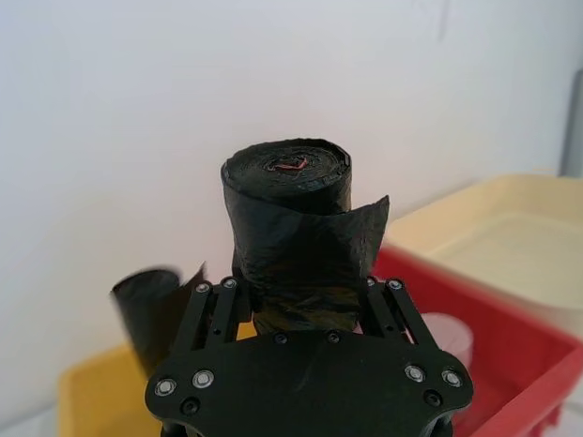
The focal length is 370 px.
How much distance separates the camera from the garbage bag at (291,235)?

127 mm

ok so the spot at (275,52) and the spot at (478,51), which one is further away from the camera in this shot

The spot at (478,51)

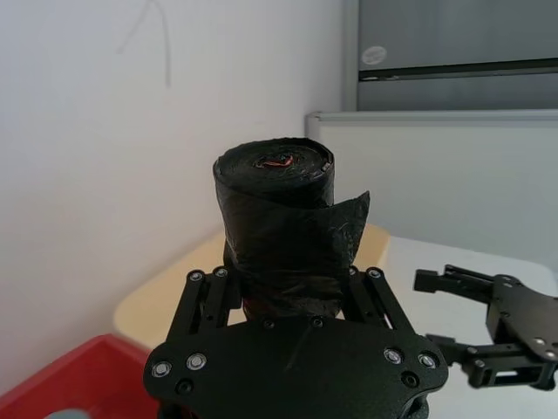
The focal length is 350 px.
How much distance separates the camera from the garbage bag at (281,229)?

128 mm

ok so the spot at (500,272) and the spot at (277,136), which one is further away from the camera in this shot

The spot at (277,136)

